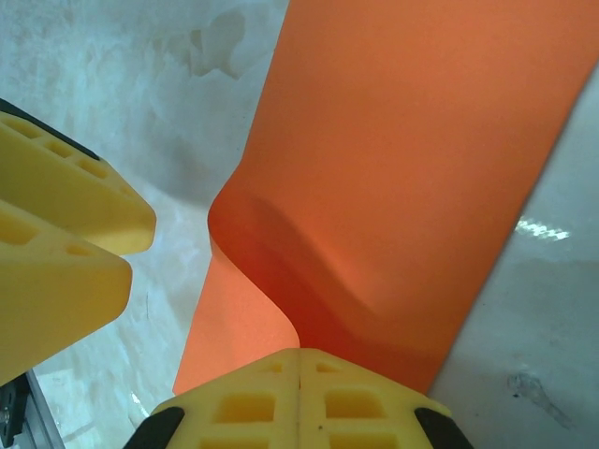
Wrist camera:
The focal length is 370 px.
The Euclidean distance from the sheet @ 421,140 to the spot at 403,181 measures 1.1 centimeters.
In the comparison between the sheet @ 421,140 and the spot at 71,152, the closer to the camera is the sheet @ 421,140.
From the lens, the spot at 198,123 is about 16.2 centimeters away.
The range from the camera to the spot at 407,77 is 9.9 centimeters.
